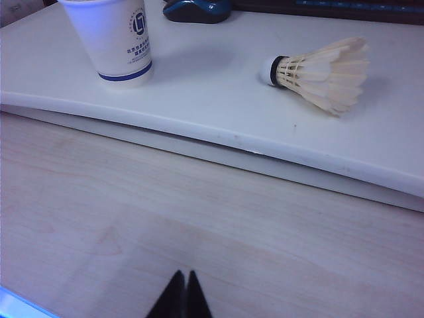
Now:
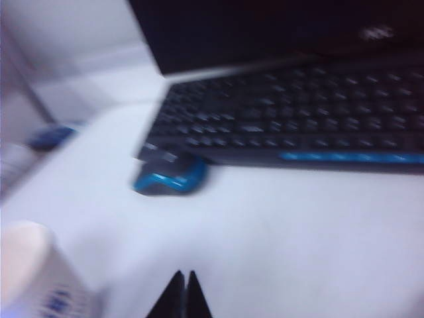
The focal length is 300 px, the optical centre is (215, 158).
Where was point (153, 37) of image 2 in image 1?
out of view
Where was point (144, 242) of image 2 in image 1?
[178, 41]
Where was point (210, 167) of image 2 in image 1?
[230, 9]
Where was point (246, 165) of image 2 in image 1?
[262, 10]
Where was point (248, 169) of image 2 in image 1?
[264, 13]
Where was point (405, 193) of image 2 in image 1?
[378, 29]
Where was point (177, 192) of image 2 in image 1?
[205, 16]
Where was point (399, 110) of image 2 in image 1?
out of view
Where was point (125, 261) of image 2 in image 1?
[163, 49]
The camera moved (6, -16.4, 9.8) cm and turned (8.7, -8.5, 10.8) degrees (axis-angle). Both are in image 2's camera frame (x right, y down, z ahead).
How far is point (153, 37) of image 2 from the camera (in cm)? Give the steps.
In image 1: out of view, so can't triangulate
Depth ≈ 39.2 cm
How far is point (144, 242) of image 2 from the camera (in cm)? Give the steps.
In image 1: (178, 41)
Lens distortion: small
With the camera's turn undone = (178, 41) rotated by (-8.7, 8.5, -10.8) degrees = (207, 96)
Shift in y = 96 − 242 = -146 px
Pixels from centre = 96 − 158 = -62 px
Depth = (focal length × move down − pixels from centre × move ahead) ÷ shift = (300 × (-16.4) − (-62) × 9.8) ÷ (-146) = (-4920 − (-607.6)) ÷ (-146) = -4312.4 ÷ (-146) = 29.5 cm
